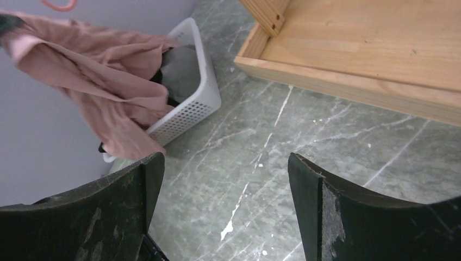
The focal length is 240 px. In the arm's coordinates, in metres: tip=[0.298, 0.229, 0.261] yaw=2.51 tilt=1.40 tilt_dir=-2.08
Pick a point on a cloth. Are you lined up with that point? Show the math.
Cloth: pixel (98, 62)
Going straight down, the gripper lands at: (333, 211)
Error right in the image ≈ -0.300 m
Error up in the image ≈ 0.251 m
Image right, in the arm's axes = (cos(yaw), sin(yaw)) = (cos(2.51), sin(2.51)) = (-0.807, 0.590)
Image up, in the arm's axes = (-sin(yaw), cos(yaw)) = (-0.590, -0.807)
Move = error right · image right + error up · image up = -0.300 · (-0.807, 0.590) + 0.251 · (-0.590, -0.807) = (0.094, -0.380) m
Target = tip + move = (0.298, 0.229) + (0.094, -0.380) = (0.392, -0.151) m
Distance to move = √(0.094² + (-0.380)²) = 0.391 m
Lined up (within 0.02 m)? 0.391 ≥ 0.02, so no
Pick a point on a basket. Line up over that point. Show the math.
Basket: pixel (202, 103)
Going straight down, the gripper lands at: (333, 211)
Error right in the image ≈ -0.204 m
Error up in the image ≈ 0.223 m
Image right, in the arm's axes = (cos(yaw), sin(yaw)) = (cos(2.51), sin(2.51)) = (-0.807, 0.590)
Image up, in the arm's axes = (-sin(yaw), cos(yaw)) = (-0.590, -0.807)
Move = error right · image right + error up · image up = -0.204 · (-0.807, 0.590) + 0.223 · (-0.590, -0.807) = (0.033, -0.300) m
Target = tip + move = (0.298, 0.229) + (0.033, -0.300) = (0.331, -0.071) m
Distance to move = √(0.033² + (-0.300)²) = 0.302 m
Lined up to begin with (within 0.02 m)? 0.302 ≥ 0.02, so no
